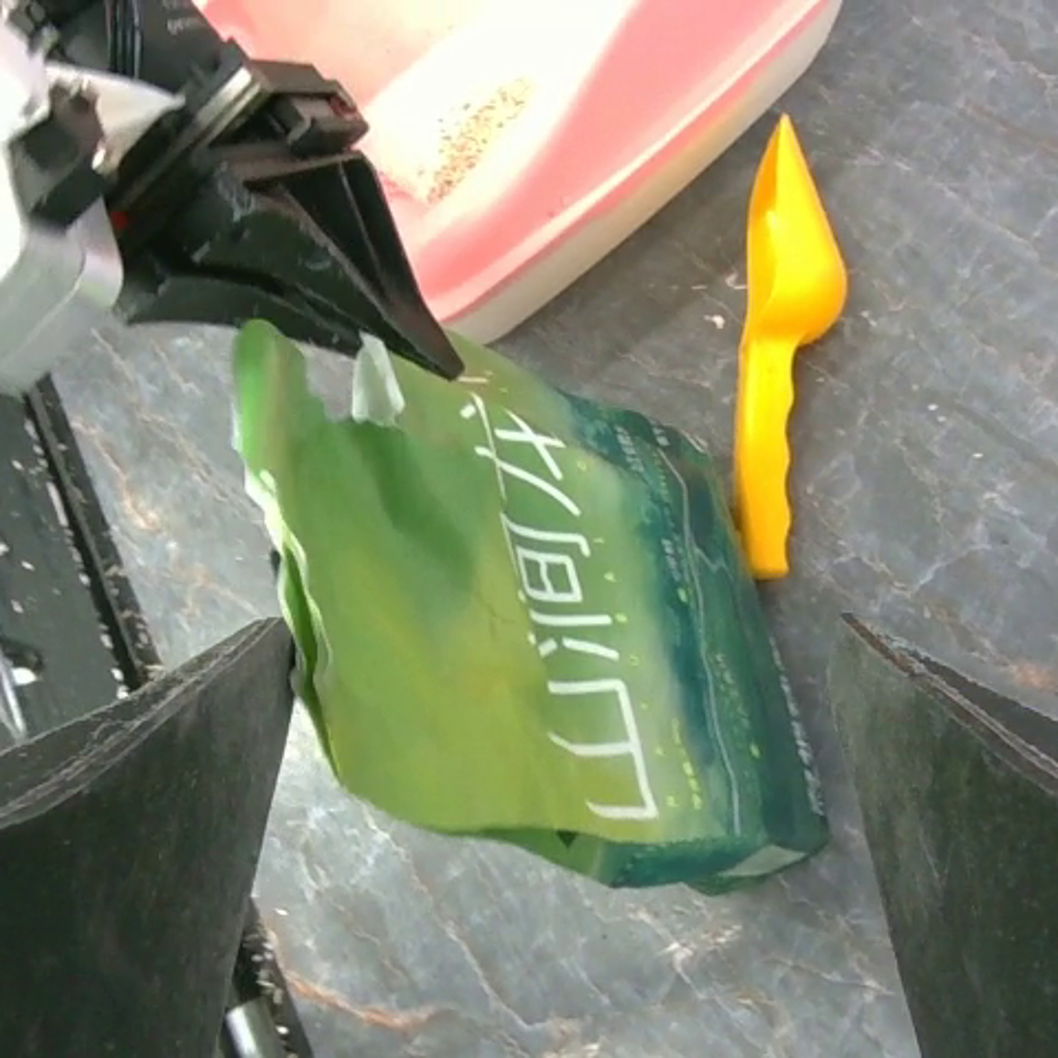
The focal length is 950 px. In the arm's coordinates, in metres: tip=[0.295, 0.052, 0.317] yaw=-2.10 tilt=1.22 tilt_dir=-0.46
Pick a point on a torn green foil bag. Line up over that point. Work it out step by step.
Torn green foil bag: at (541, 682)
Spot straight below the gripper: (652, 739)
Offset right in the picture ~ -0.026 m
Offset up in the picture ~ 0.014 m
Picture right, in the arm's axes = (cos(yaw), sin(yaw)) = (cos(-2.10), sin(-2.10)) = (-0.505, -0.863)
Picture up, in the arm's axes = (-sin(yaw), cos(yaw)) = (0.863, -0.505)
Move = offset right * picture right + offset up * picture up = -0.026 * (-0.505, -0.863) + 0.014 * (0.863, -0.505) = (0.025, 0.015) m
Target = tip + move = (0.295, 0.052) + (0.025, 0.015) = (0.320, 0.067) m
Distance to move = sqrt(0.025**2 + 0.015**2) = 0.029 m
Lined up to begin with (within 0.02 m)? 0.029 >= 0.02, so no
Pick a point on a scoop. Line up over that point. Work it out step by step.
Scoop: at (794, 276)
Spot straight below the gripper: (652, 739)
Offset right in the picture ~ 0.062 m
Offset up in the picture ~ 0.224 m
Picture right, in the arm's axes = (cos(yaw), sin(yaw)) = (cos(-2.10), sin(-2.10)) = (-0.505, -0.863)
Picture up, in the arm's axes = (-sin(yaw), cos(yaw)) = (0.863, -0.505)
Move = offset right * picture right + offset up * picture up = 0.062 * (-0.505, -0.863) + 0.224 * (0.863, -0.505) = (0.162, -0.167) m
Target = tip + move = (0.295, 0.052) + (0.162, -0.167) = (0.457, -0.115) m
Distance to move = sqrt(0.162**2 + (-0.167)**2) = 0.233 m
Lined up to begin with (within 0.02 m)? 0.233 >= 0.02, so no
